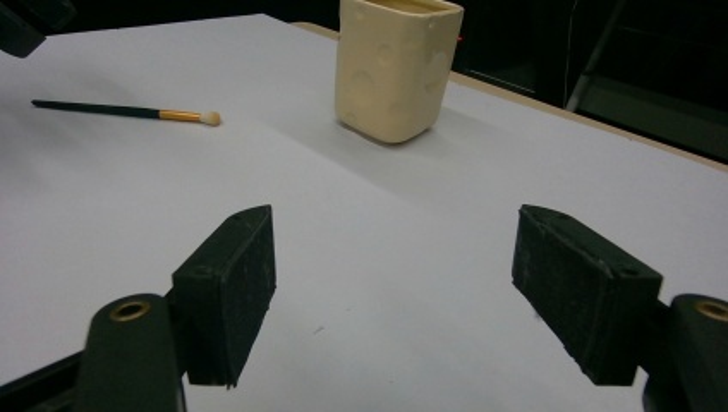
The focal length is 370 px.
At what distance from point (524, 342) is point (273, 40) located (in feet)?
1.70

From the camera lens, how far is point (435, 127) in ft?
1.22

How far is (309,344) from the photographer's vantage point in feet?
0.58

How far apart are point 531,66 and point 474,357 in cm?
225.8

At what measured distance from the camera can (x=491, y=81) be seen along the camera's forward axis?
2.25 m

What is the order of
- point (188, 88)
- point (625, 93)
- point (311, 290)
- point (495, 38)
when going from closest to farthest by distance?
point (311, 290)
point (188, 88)
point (625, 93)
point (495, 38)

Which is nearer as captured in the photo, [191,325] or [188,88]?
[191,325]

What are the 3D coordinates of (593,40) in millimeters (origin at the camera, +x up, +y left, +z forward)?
(691, -963, 1551)

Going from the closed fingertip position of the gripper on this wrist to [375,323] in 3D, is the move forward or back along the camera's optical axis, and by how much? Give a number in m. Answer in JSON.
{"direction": "forward", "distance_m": 0.076}

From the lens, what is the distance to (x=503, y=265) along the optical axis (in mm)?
230

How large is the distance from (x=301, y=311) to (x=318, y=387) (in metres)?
0.04

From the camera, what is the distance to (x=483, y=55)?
221.4 centimetres

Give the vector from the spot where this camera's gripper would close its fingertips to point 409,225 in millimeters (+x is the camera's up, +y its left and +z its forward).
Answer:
(-7, -22, 139)

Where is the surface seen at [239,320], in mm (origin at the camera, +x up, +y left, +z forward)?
(-23, 25, 75)

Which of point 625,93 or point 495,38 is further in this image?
point 495,38

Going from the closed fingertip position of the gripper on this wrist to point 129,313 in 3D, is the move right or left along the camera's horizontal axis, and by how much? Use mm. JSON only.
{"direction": "left", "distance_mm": 50}

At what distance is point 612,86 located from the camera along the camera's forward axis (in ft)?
4.78

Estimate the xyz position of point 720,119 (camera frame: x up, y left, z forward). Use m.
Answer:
(0.300, -1.245, 1.296)

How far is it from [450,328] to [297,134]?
0.707ft

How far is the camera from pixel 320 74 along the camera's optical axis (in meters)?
0.46

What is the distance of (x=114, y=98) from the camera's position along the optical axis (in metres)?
0.35

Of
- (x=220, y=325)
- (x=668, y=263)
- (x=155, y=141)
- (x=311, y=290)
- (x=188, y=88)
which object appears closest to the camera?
(x=220, y=325)

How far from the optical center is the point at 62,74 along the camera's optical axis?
1.242 ft

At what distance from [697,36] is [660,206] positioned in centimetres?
155.6

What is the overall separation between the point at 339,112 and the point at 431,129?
0.306 feet

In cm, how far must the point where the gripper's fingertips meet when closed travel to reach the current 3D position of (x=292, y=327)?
9.8

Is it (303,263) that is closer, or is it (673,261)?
(303,263)
